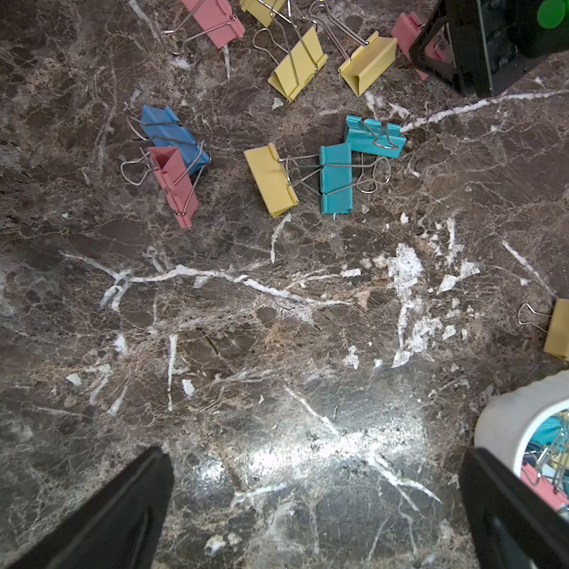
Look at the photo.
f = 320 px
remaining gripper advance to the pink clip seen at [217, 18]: 24 cm.
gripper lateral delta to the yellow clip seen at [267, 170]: Left 4 cm.
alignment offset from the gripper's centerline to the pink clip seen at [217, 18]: Left 8 cm, up 15 cm.
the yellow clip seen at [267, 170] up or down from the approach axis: Up.
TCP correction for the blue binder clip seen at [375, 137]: Right 5 cm, up 7 cm.
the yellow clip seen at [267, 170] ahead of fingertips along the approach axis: 20 cm.
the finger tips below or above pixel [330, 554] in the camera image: Above.
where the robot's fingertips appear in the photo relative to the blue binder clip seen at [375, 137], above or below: Below.
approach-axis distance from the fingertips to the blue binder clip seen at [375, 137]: 23 cm.
